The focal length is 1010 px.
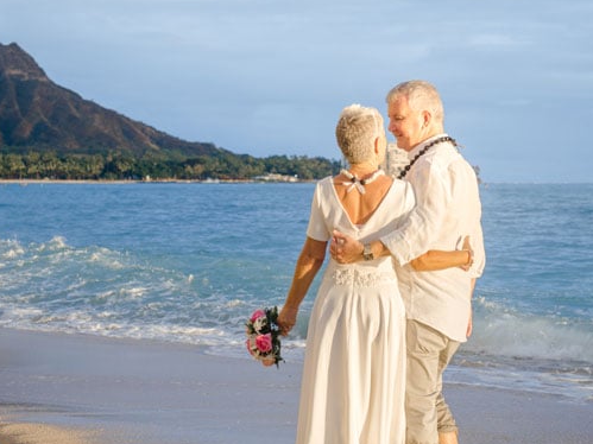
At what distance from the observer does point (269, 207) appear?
6284 centimetres

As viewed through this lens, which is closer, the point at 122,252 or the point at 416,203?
the point at 416,203

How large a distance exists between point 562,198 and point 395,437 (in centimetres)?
6829

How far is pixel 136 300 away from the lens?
56.5ft

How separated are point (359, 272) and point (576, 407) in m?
4.52

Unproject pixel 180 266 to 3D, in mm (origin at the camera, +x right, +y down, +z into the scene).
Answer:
(-2552, 978, 22039)

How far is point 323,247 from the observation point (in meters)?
4.71

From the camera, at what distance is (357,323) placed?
4.55 metres

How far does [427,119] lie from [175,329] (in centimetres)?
1031

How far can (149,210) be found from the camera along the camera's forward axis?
55.8m

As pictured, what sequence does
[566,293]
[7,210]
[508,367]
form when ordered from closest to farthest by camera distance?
[508,367]
[566,293]
[7,210]

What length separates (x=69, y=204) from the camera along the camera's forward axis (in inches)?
2775

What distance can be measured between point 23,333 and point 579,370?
7.37m

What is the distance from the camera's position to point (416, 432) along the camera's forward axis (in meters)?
4.72

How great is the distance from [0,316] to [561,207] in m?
41.5

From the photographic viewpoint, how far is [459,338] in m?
4.73

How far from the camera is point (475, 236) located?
191 inches

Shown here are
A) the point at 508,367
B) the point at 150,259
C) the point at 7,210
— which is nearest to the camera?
the point at 508,367

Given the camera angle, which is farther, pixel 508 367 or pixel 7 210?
pixel 7 210

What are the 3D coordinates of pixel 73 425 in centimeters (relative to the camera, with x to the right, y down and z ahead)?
(-158, 144, 709)

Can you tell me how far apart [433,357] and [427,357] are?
0.04 m

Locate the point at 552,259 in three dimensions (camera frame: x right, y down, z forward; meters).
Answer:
(5.88, 0.86, 23.30)

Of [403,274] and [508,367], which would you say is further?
[508,367]
